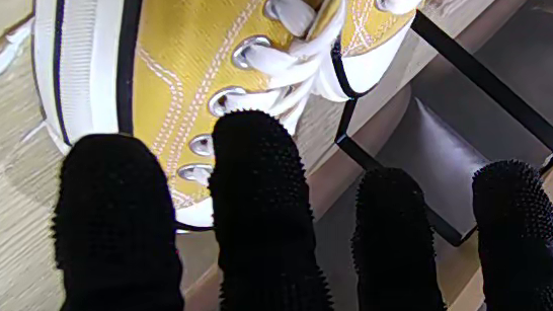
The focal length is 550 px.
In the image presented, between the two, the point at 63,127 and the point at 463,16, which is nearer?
the point at 63,127

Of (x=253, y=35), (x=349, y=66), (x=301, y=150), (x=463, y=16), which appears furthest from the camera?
(x=463, y=16)

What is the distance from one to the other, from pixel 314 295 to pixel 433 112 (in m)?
0.526

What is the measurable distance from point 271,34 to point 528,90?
0.513 metres

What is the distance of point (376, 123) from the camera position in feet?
1.846

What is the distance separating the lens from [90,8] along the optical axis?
144 mm

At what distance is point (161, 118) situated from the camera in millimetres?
166

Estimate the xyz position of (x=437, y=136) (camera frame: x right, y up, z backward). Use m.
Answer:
(0.172, 0.021, -0.573)

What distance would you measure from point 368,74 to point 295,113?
73 millimetres

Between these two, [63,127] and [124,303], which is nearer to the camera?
[124,303]

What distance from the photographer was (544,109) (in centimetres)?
57.7

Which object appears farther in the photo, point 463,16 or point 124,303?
point 463,16

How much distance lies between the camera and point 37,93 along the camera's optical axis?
18.8cm

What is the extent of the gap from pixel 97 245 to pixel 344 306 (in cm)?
44.1

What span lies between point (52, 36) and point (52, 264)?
0.144m

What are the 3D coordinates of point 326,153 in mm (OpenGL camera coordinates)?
(48, 2, -509)

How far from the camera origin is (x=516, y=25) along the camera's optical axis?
61.9 centimetres

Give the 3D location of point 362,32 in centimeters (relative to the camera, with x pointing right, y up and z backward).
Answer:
(3.5, 4.9, -22.3)

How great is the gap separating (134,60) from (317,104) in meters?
0.260

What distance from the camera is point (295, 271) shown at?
0.089 meters

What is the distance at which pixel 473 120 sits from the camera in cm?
58.1

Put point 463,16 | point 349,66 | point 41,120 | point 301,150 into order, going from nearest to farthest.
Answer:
1. point 41,120
2. point 349,66
3. point 301,150
4. point 463,16

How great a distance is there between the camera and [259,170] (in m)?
0.097
